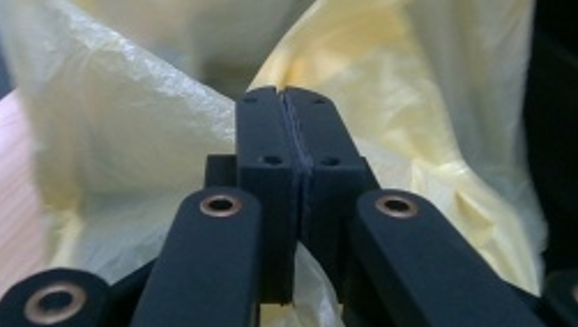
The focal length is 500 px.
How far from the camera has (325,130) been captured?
108mm

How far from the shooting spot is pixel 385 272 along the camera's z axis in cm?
6.9

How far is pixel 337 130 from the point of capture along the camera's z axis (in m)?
0.11

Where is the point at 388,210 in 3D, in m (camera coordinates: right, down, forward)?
(0.015, 0.007, 0.080)

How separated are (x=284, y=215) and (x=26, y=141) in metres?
0.47

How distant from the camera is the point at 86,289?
6.2cm

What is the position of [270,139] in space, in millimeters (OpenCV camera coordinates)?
(-4, -5, 100)

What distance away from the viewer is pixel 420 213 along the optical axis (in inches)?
3.12

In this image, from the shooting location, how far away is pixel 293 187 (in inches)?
3.56

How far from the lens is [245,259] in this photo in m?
0.07

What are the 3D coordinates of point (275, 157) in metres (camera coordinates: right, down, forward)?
(-0.003, -0.001, 0.093)

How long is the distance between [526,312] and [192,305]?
3.9cm

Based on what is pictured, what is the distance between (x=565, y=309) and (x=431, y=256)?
0.02 meters

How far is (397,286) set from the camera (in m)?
0.07

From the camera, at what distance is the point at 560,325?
6.3 cm
